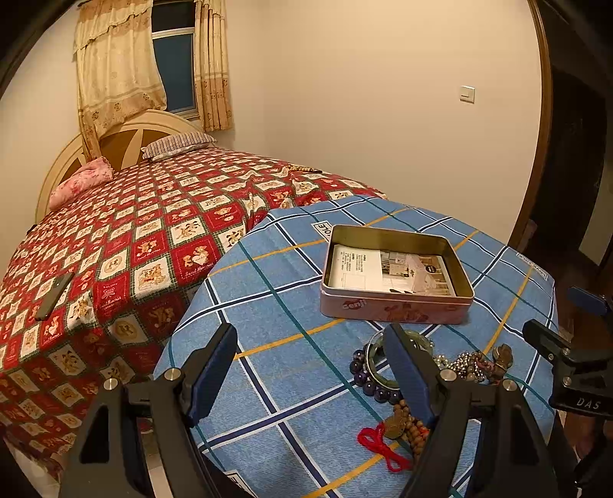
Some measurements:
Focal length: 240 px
- distance from camera to the spot at pixel (404, 86) (inches): 41.6
- the spot at pixel (389, 69) depth estimate (inches): 41.7
- distance to the spot at pixel (161, 141) minus distance to the spot at pixel (402, 120) (inches): 10.1
- depth reading for the spot at pixel (332, 95) (inches): 58.1
- nearest to cam (the spot at pixel (305, 184)|the spot at pixel (250, 198)): spot at pixel (250, 198)
- dist the spot at pixel (402, 120) to the spot at pixel (332, 95) (inches): 25.0
